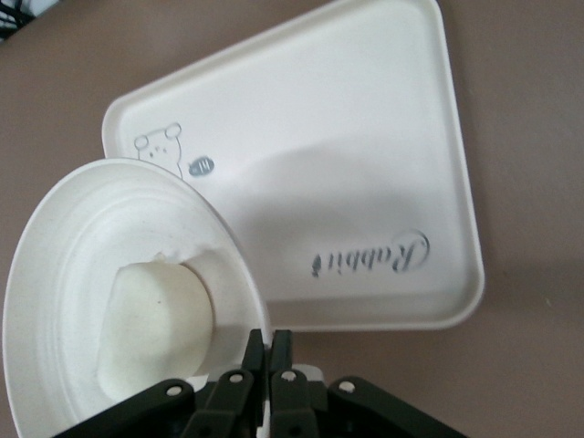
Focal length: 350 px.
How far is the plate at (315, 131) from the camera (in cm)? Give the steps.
Real span ≈ 22.9 cm
Edge pixels: (264, 33), (314, 330)
Span in pixels = √((314 − 264)² + (330 − 33)²) = 301 px
Depth = focal length × real span ÷ span in pixels = 350 × 22.9 ÷ 301 = 26.6 cm
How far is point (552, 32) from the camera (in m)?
0.20
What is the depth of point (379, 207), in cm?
24.2
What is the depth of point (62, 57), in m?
0.37
